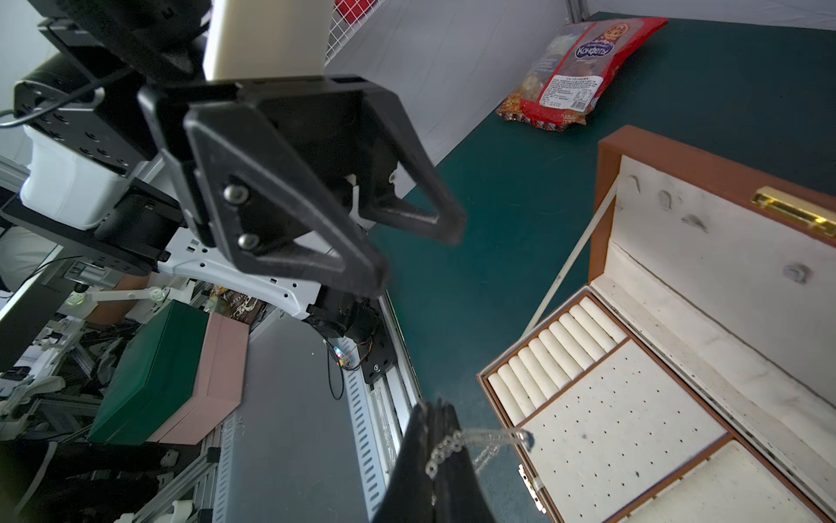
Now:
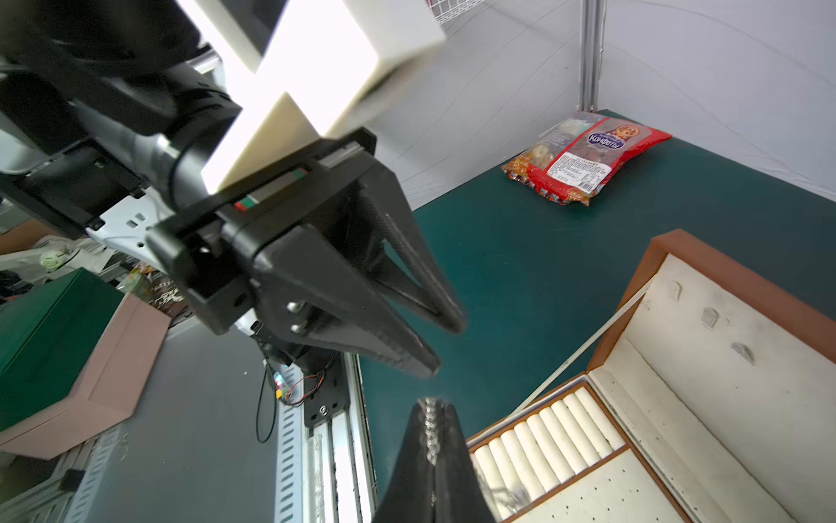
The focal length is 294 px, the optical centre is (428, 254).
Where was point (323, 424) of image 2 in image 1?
[379, 379]
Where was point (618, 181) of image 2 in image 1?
[614, 90]
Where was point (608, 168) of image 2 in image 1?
[599, 78]
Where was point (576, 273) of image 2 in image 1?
[581, 195]
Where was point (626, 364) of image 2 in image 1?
[619, 266]
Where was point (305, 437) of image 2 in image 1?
[367, 391]
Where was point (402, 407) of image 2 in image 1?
[439, 352]
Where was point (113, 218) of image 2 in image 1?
[175, 248]
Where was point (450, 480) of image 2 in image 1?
on the gripper
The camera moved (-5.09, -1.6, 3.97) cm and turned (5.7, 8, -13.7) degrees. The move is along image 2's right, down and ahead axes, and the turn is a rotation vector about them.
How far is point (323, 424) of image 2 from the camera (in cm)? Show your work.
Same point in image 1: (379, 379)
Lens distortion: small, but non-square pixels can throw off triangulation
Depth by eye ≈ 43.2 cm
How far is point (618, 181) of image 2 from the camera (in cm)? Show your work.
Same point in image 1: (614, 90)
Lens distortion: small, but non-square pixels can throw off triangulation
Depth by eye ≈ 58.4 cm
